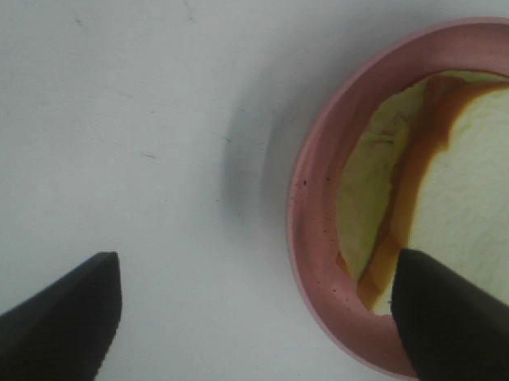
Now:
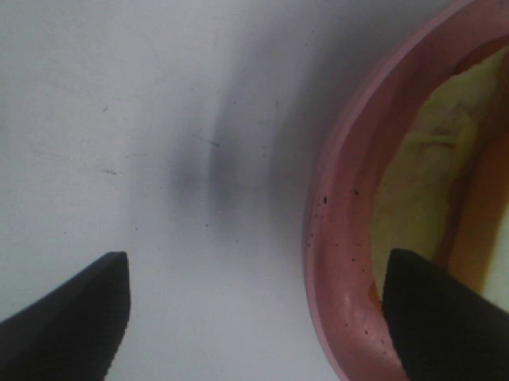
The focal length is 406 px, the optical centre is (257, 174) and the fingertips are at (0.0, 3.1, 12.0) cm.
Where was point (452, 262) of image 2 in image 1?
[391, 222]
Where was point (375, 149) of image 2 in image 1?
[341, 144]
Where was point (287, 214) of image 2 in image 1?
[277, 195]
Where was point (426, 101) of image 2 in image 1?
[375, 111]
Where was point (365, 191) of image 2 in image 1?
[334, 178]
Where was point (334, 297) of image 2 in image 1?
[310, 260]
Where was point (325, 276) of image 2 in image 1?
[303, 242]
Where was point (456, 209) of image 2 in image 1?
[395, 186]
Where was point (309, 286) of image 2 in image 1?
[290, 249]
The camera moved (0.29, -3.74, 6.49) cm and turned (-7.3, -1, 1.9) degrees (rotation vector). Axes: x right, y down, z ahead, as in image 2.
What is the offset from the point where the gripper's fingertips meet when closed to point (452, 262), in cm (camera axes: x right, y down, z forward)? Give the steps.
Match in image 1: (391, 222)
Lens distortion: small
Without the rotation = (391, 222) rotated by (7.3, 1, -1.9) degrees = (399, 166)
Shift in y = 166 - 262 = -96 px
Pixels from centre = 166 - 174 = -8 px
Depth = (focal length * move down - pixels from centre * move ahead) / shift = (406 * (-3.74) - (-8) * 6.49) / (-96) = (-1518.44 - (-51.92)) / (-96) = -1466.52 / (-96) = 15.3 cm
Right of the camera = (x - centre x) * depth / focal length = (452 - 257) * 15.3 / 406 = 7.3 cm
Down from the camera = (y - centre y) * depth / focal length = (262 - 174) * 15.3 / 406 = 3.3 cm
Offset = (right, down, depth) - fingertips = (7.3, 3.3, 15.3) - (0.0, 3.1, 12.0) = (7.3, 0.2, 3.3) cm
Would closing now pinch that exact spot? no
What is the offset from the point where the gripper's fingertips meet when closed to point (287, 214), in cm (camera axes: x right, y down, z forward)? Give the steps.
Match in image 1: (277, 195)
Lens distortion: small
Without the rotation = (277, 195) rotated by (7.3, 1, -1.9) degrees = (284, 142)
Shift in y = 142 - 214 = -72 px
Pixels from centre = 142 - 174 = -32 px
Depth = (focal length * move down - pixels from centre * move ahead) / shift = (406 * (-3.74) - (-32) * 6.49) / (-72) = (-1518.44 - (-207.68)) / (-72) = -1310.76 / (-72) = 18.2 cm
Right of the camera = (x - centre x) * depth / focal length = (287 - 257) * 18.2 / 406 = 1.3 cm
Down from the camera = (y - centre y) * depth / focal length = (214 - 174) * 18.2 / 406 = 1.8 cm
Offset = (right, down, depth) - fingertips = (1.3, 1.8, 18.2) - (0.0, 3.1, 12.0) = (1.3, -1.3, 6.2) cm
Would closing now pinch that exact spot? no
